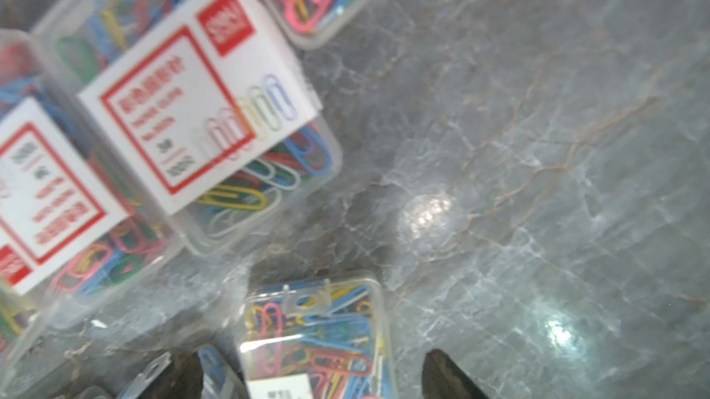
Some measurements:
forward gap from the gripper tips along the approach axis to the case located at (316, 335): 0.8 cm
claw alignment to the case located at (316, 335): 0.1 cm right / 0.3 cm up
